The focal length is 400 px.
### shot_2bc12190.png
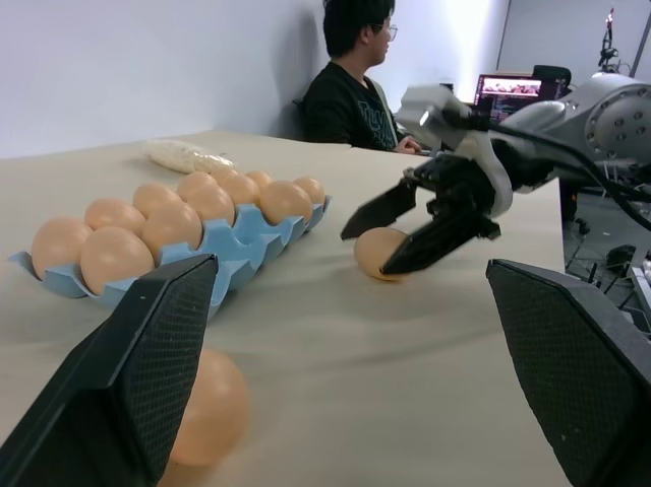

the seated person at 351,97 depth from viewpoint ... 114.9 centimetres
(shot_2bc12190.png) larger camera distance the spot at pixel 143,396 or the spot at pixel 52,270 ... The spot at pixel 52,270
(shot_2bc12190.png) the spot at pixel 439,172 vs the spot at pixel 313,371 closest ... The spot at pixel 313,371
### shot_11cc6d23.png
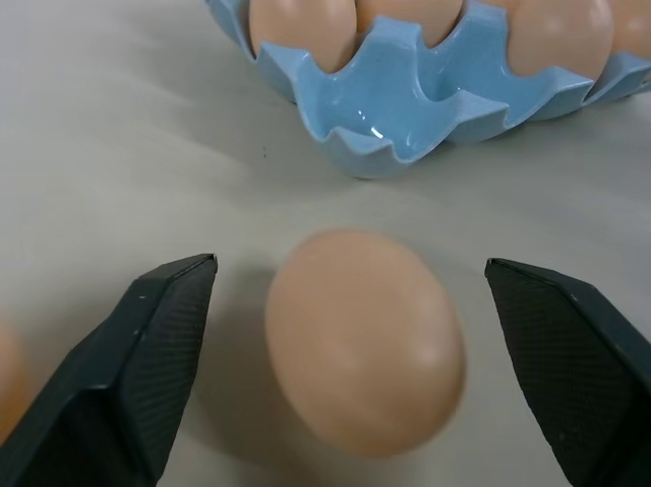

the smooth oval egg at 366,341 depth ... 7.0 centimetres
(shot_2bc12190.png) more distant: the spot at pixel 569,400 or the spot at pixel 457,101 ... The spot at pixel 457,101
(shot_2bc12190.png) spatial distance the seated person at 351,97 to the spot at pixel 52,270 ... 104.6 centimetres
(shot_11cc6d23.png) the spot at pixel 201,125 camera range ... 14.8 centimetres
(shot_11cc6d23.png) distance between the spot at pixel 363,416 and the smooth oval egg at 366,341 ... 1.3 centimetres
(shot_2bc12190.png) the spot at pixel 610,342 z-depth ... 6.2 centimetres
